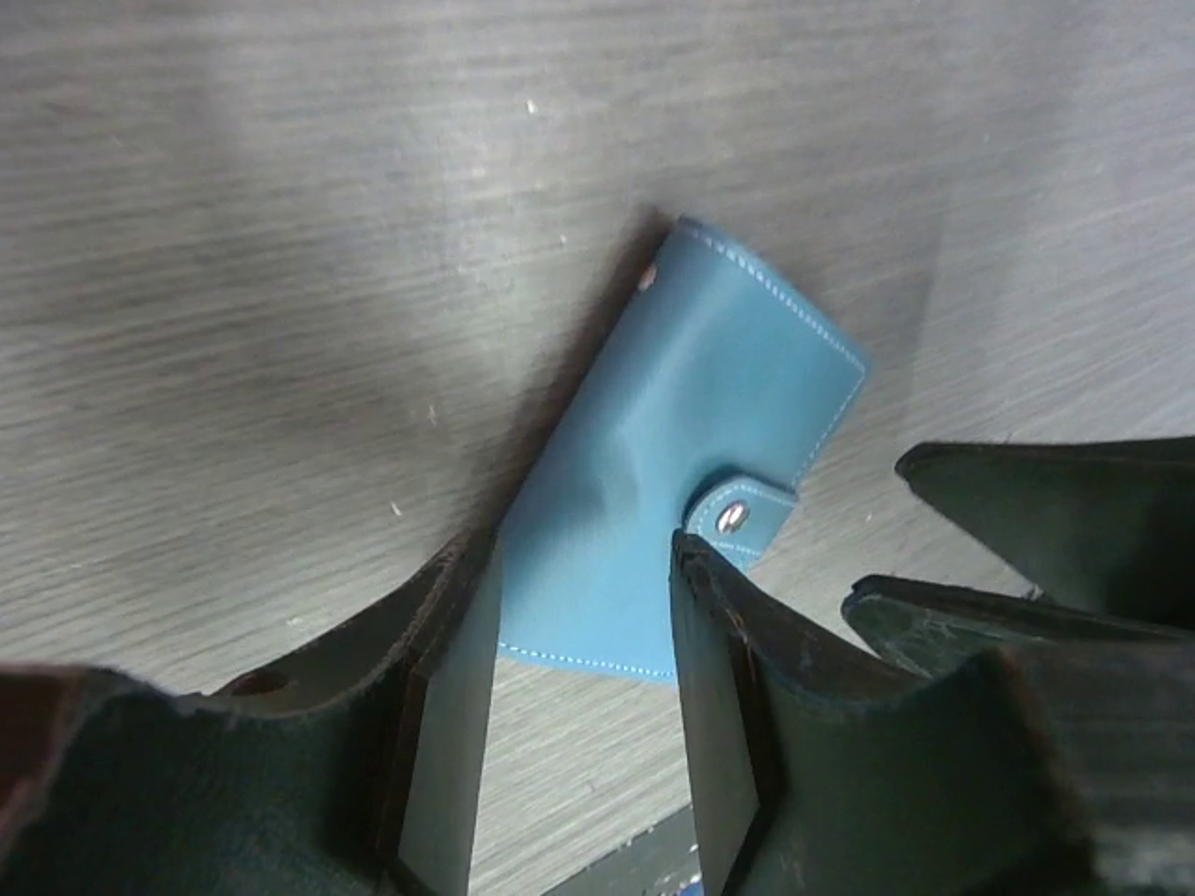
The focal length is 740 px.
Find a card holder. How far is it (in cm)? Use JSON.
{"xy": [716, 392], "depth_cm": 16.4}
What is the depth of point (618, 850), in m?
0.273
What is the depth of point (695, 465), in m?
0.171
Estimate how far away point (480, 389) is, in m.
0.157
